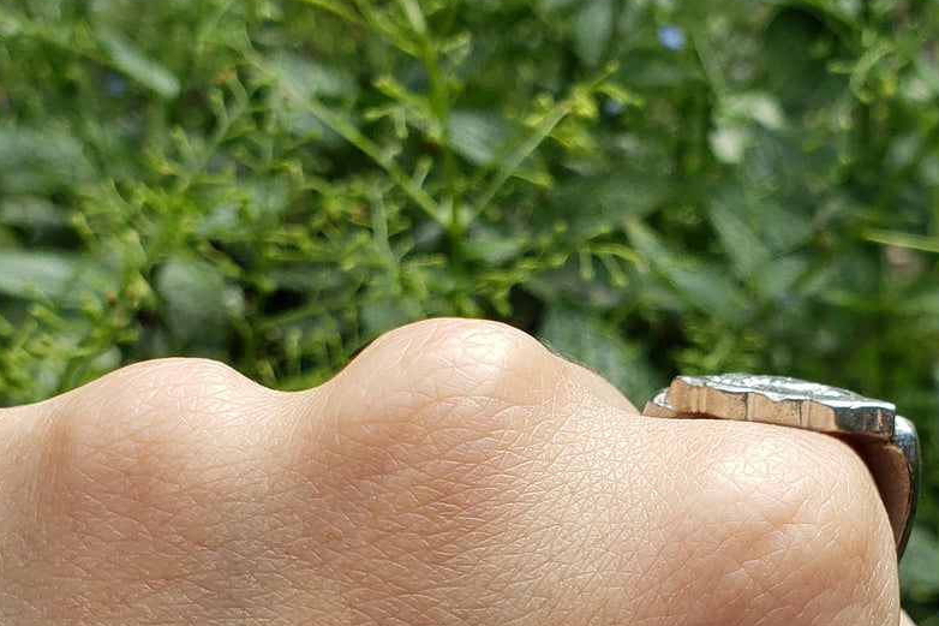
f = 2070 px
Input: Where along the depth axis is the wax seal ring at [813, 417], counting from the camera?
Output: 158 millimetres.
